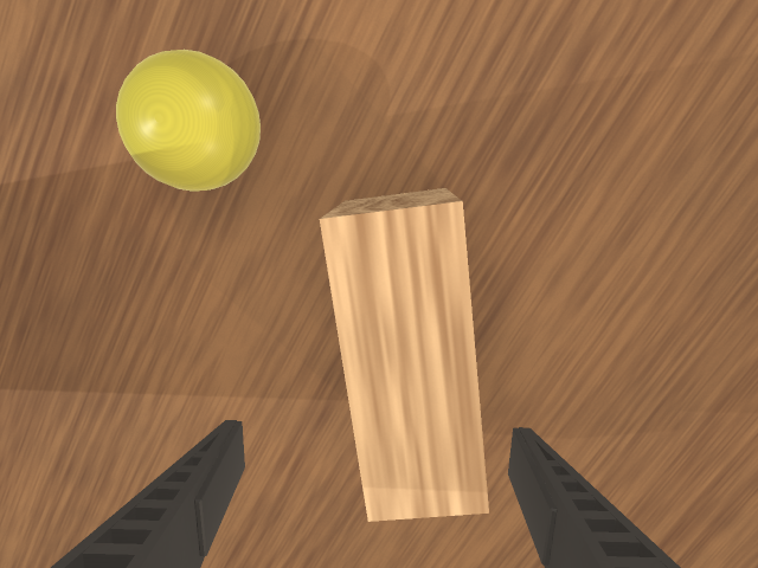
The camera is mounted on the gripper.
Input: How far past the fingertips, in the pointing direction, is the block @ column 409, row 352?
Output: 5.0 centimetres
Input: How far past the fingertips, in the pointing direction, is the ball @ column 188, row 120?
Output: 7.2 centimetres
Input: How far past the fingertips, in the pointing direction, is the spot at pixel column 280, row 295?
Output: 12.4 centimetres
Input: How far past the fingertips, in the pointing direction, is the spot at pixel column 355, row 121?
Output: 12.4 centimetres
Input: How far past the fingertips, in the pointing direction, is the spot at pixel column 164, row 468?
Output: 12.6 centimetres
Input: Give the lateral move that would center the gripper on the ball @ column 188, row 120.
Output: left: 7.1 centimetres
